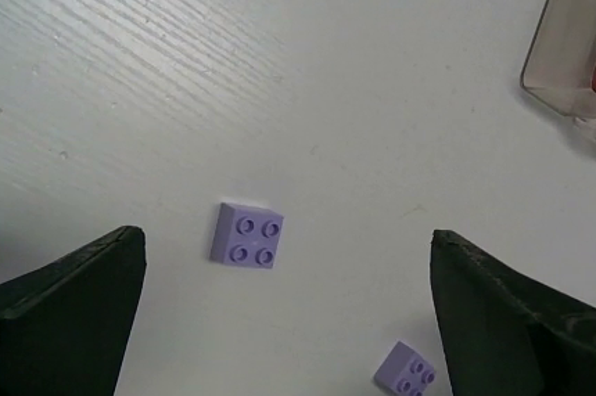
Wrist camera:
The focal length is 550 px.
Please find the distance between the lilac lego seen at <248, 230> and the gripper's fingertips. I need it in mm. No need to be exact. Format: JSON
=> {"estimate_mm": 153}
